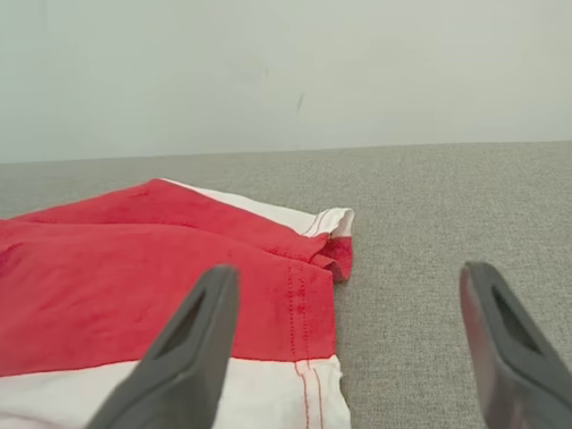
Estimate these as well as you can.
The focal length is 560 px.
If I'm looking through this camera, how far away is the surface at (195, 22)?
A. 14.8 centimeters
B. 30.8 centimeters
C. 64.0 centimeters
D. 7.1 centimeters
C.
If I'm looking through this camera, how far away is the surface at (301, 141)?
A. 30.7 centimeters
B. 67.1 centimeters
B.
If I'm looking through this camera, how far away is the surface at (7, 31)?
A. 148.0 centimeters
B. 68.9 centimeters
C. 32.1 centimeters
B.
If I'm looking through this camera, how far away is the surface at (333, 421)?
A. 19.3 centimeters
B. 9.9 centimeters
A.
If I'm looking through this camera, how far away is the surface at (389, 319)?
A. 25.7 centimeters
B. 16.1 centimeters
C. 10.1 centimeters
A.
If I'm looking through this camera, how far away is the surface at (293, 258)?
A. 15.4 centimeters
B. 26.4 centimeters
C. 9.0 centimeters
B.
